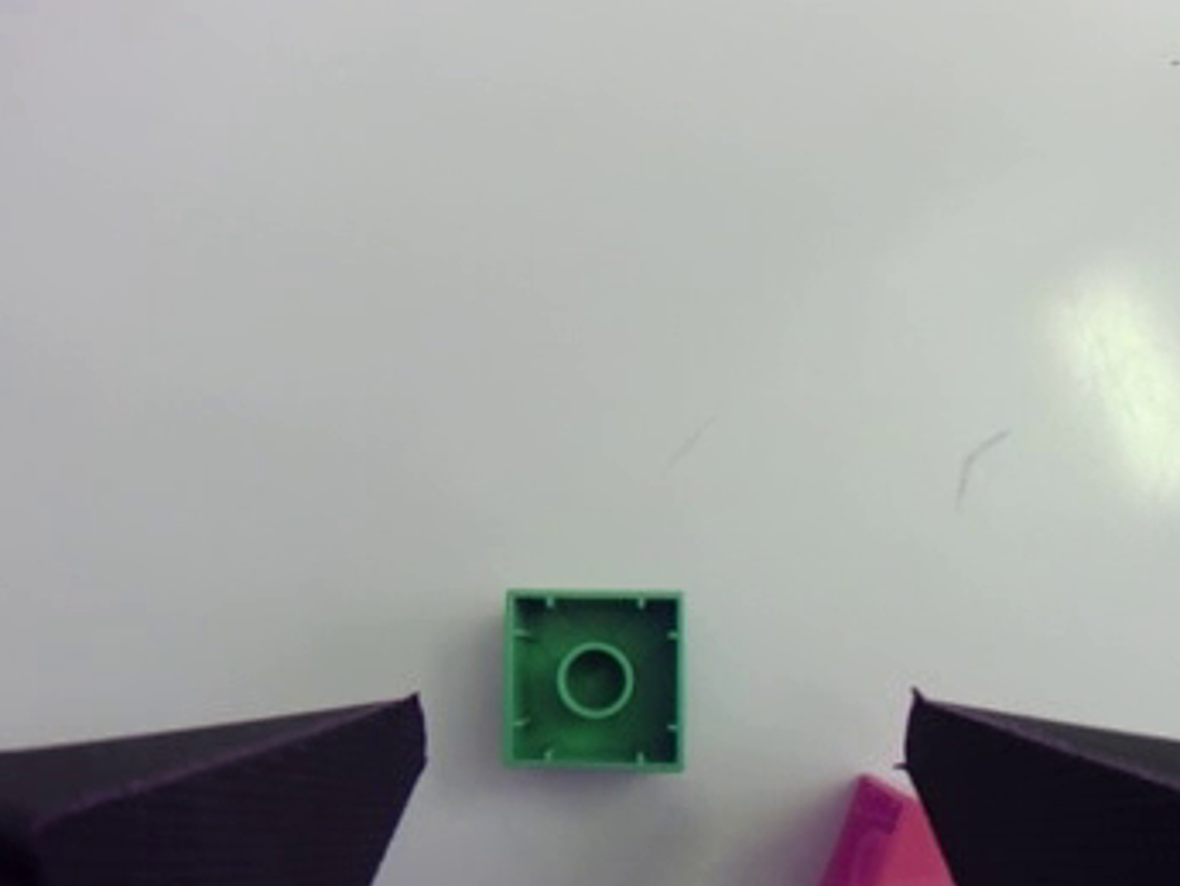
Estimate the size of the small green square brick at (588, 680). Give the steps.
True span ≈ 3.1 cm
Edge pixels: (504, 680), (682, 680)
Span in pixels = 682 - 504 = 178 px
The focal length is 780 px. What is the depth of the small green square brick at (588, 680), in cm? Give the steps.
Depth = focal length * true span / span in pixels = 780 * 3.1 / 178 = 13.6 cm
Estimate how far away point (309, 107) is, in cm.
18.2
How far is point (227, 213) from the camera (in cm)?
17.6
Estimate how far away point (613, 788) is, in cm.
14.9
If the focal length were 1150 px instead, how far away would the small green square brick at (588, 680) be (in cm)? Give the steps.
Depth = focal length * true span / span in pixels = 1150 * 3.1 / 178 = 20.0 cm
